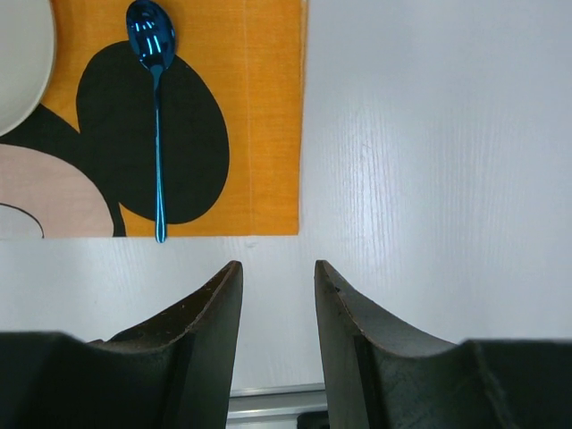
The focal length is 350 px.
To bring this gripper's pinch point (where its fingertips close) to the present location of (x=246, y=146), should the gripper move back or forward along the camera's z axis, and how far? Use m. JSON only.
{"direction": "forward", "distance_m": 0.171}

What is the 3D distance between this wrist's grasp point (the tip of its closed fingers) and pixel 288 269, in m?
0.212

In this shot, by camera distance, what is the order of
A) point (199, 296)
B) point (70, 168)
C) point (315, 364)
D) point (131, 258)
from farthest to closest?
point (315, 364) > point (131, 258) > point (70, 168) > point (199, 296)

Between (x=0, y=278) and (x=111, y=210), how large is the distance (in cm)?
14.7

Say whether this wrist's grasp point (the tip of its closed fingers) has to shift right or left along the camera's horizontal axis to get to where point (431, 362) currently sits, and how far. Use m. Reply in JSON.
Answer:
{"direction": "right", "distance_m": 0.021}

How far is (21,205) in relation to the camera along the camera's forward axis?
335mm

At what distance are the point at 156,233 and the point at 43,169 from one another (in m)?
0.119

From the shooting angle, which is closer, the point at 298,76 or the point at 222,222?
the point at 298,76

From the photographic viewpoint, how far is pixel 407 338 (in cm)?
7.1

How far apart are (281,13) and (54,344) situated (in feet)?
1.036

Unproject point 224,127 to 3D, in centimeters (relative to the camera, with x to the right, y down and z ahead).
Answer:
(-5.5, -8.1, 31.5)

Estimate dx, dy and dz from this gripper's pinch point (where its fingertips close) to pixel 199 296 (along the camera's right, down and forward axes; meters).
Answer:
(-0.021, 0.003, -0.047)

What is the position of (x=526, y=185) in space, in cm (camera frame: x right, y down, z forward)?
(23.3, -3.1, 33.5)

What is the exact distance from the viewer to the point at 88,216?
33.9cm

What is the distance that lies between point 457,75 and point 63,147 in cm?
36.3

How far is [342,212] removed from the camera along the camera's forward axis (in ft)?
1.120

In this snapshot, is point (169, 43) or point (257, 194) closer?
point (169, 43)

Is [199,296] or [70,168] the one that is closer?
[199,296]

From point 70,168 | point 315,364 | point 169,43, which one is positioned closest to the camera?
point 169,43

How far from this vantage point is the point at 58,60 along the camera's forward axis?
299mm

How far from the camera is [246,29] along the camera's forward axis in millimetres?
293

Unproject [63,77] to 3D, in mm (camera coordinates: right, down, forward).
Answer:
(-194, -123, 303)

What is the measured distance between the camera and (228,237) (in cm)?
34.8

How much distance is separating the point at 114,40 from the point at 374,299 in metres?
0.345

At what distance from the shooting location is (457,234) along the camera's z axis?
0.349 m

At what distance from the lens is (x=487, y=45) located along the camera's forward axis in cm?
30.0

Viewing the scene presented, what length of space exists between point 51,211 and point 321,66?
0.289 m
